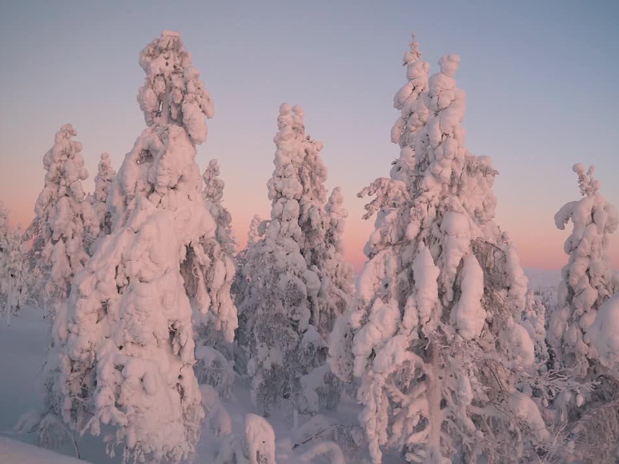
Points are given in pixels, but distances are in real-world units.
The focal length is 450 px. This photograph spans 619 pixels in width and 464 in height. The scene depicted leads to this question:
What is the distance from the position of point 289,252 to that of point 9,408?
13653 millimetres

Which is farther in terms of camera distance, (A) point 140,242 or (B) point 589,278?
(B) point 589,278

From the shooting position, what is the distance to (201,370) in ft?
69.7

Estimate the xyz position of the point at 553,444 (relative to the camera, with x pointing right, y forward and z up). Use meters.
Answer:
(5.47, 9.69, -4.78)

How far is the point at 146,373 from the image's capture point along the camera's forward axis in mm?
10414

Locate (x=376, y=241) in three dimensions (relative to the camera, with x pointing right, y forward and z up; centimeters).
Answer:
(169, 1129, -25)

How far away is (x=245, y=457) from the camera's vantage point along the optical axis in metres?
10.1

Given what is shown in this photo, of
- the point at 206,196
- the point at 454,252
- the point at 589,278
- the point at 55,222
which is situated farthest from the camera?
the point at 206,196

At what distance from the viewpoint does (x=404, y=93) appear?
46.5ft

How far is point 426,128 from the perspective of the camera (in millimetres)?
11322

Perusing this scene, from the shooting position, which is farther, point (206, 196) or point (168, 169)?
point (206, 196)

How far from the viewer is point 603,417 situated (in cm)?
1125

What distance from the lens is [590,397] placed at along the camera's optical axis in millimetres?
14673

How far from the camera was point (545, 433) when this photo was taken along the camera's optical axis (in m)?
10.1

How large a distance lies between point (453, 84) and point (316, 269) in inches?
442

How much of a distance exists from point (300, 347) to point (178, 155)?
1086cm

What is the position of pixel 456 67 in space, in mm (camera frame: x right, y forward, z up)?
(3716, 11157, 4168)

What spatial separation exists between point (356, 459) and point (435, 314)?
6.04 meters

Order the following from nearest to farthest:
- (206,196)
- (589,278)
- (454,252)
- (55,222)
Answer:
1. (454,252)
2. (589,278)
3. (55,222)
4. (206,196)

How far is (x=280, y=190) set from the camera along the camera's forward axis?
2006 cm

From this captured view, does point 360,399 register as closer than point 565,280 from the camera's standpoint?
Yes

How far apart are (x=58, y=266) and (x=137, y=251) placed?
388 inches

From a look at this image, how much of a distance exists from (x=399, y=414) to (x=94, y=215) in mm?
15246
